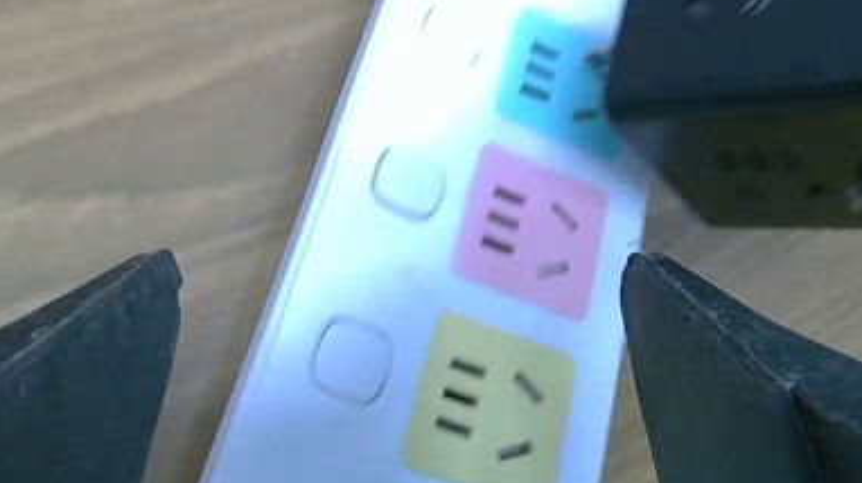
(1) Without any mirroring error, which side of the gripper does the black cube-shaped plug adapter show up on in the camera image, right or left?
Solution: right
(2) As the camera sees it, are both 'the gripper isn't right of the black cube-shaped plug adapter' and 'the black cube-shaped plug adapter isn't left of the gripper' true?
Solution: yes
